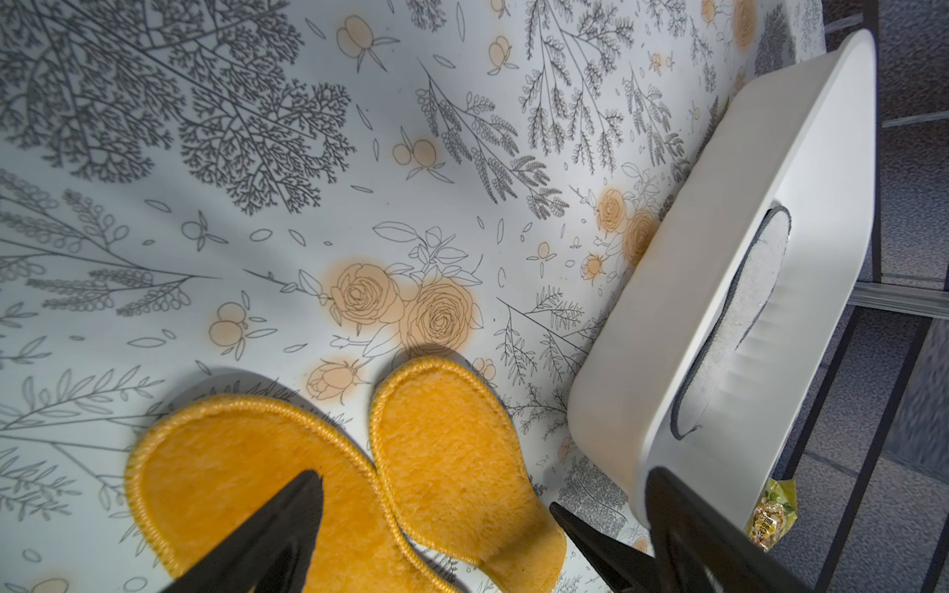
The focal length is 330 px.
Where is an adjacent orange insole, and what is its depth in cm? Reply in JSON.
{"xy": [466, 505], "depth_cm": 20.5}
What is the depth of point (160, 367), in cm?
11.9
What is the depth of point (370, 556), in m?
0.175
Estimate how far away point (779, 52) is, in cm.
31.0
